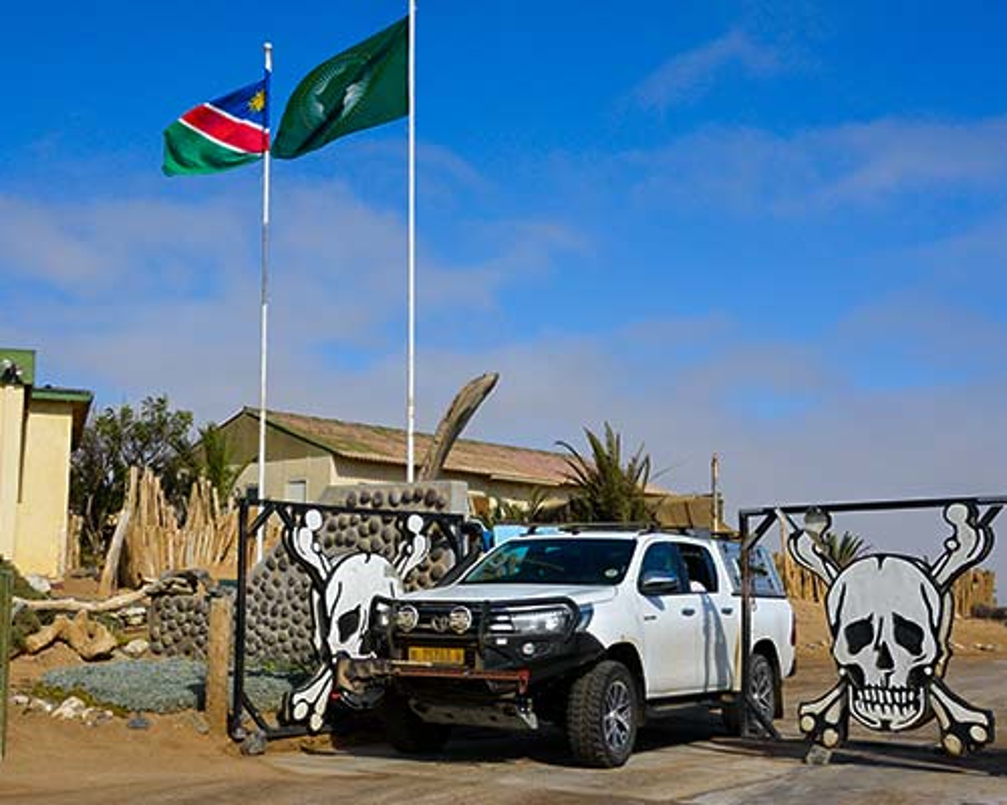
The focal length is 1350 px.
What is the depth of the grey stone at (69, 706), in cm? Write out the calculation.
Opposite edges: (50, 712), (88, 712)
Physical size ≈ 35.0 cm
Size in the image = 88 - 50 = 38 px
Distance from the camera = focal length · physical size / size in the image = 1350 · 35.0 / 38 = 1243.4 cm
